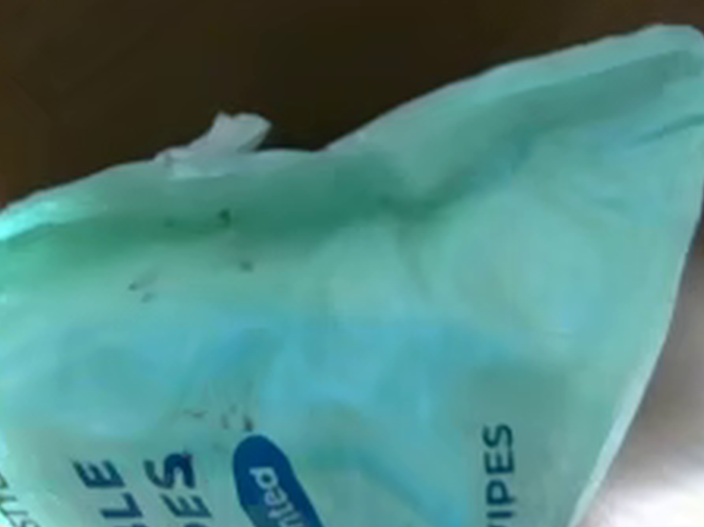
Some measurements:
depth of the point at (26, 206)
Looks like 9.3 cm.
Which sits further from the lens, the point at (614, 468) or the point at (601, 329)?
The point at (614, 468) is deeper.
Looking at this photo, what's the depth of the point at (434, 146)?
8.4 cm, roughly.
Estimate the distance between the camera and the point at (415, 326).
It's roughly 8.2 cm from the lens.
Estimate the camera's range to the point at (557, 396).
Estimated at 7.8 cm.
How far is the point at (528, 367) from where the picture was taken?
That's 7.9 cm.
